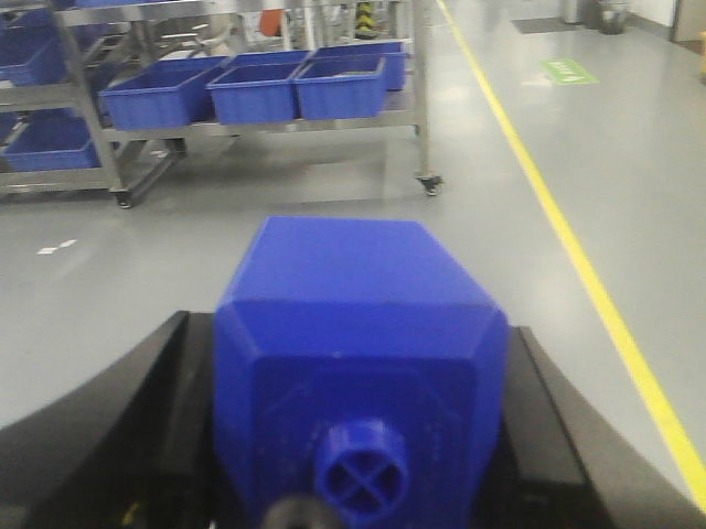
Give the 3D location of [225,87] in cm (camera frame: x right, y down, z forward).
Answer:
(-44.3, -60.7, 215.5)

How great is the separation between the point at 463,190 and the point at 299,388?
91.36 inches

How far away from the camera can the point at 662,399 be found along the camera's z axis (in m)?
1.331

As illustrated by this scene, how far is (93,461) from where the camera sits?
0.213 feet

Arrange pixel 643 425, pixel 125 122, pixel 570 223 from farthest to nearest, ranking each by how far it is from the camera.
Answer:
pixel 125 122 > pixel 570 223 > pixel 643 425

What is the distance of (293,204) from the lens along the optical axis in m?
2.475

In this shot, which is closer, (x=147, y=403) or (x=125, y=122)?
(x=147, y=403)

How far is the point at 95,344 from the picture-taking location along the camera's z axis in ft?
5.767

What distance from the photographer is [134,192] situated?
8.456ft

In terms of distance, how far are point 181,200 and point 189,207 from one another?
10.4 centimetres

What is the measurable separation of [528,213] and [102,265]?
1.690 meters

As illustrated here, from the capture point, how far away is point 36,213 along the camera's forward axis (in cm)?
261.2

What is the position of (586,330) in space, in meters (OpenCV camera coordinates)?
(0.712, 0.257, 1.558)

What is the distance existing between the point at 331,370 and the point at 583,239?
203.8 centimetres

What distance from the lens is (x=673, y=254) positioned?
184.7 cm

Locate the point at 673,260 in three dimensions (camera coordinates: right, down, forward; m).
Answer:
(1.122, 0.067, 1.818)

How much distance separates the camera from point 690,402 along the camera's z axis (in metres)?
1.314

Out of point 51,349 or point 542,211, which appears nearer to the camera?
point 51,349

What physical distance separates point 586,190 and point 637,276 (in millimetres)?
597

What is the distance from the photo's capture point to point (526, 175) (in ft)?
7.860

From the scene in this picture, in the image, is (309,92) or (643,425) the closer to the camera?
(643,425)

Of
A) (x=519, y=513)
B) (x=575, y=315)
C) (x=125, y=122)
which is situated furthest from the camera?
(x=125, y=122)

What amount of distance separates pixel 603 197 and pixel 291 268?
236.4cm
